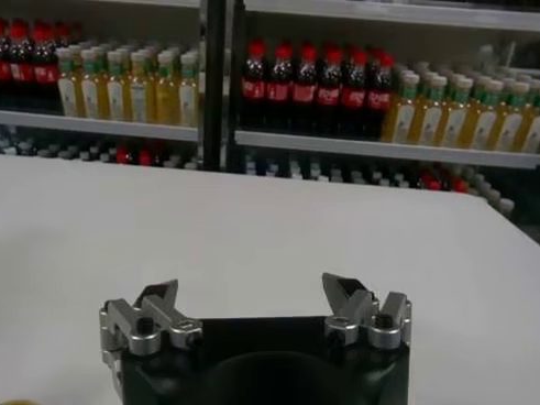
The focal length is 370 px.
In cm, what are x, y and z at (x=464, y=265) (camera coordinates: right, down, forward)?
(22.4, 7.3, 43.5)

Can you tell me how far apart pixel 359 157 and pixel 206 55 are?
66.8 cm

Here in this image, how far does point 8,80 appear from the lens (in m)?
1.02

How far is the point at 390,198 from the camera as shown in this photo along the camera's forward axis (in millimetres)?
579

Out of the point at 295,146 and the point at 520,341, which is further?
the point at 295,146

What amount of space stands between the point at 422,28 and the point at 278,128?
2.031 ft

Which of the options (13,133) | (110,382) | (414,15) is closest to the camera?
(110,382)

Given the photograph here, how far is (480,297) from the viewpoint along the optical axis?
1.265 feet

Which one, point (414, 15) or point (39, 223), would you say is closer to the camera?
point (39, 223)

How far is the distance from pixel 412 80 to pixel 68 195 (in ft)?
3.00

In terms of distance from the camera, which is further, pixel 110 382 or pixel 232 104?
pixel 232 104

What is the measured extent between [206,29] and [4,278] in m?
0.73

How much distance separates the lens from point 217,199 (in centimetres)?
51.4

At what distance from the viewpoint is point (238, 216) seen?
47.9 centimetres

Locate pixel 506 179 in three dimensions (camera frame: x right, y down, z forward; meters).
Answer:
(0.772, -0.073, 1.247)

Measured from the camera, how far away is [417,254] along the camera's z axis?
0.45 metres

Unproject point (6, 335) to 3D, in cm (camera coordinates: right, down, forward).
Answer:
(-21.0, 10.5, 27.2)

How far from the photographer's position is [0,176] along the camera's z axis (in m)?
0.51

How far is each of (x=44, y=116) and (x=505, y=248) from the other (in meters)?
1.16

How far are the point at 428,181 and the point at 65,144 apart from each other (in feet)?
4.07

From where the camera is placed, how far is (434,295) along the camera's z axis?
0.38 metres

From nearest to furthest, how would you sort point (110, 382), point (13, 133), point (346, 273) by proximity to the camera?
point (110, 382) → point (346, 273) → point (13, 133)

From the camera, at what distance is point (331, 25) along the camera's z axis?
4.024 ft
